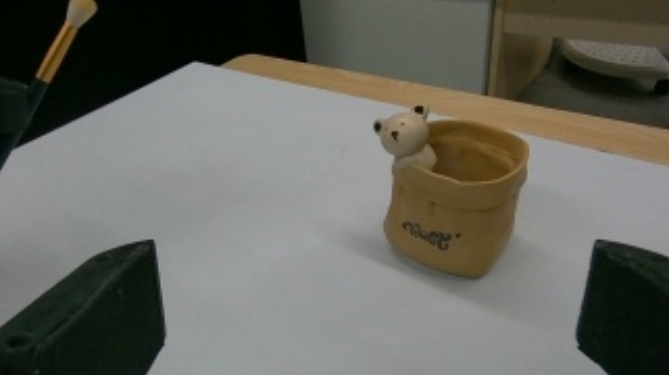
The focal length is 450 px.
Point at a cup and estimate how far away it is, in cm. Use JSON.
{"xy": [457, 196], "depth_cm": 24.8}
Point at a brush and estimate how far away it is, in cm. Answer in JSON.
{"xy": [32, 92], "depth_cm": 25.1}
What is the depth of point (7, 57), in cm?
101.8
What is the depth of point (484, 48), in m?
1.433
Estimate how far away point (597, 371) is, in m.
0.231
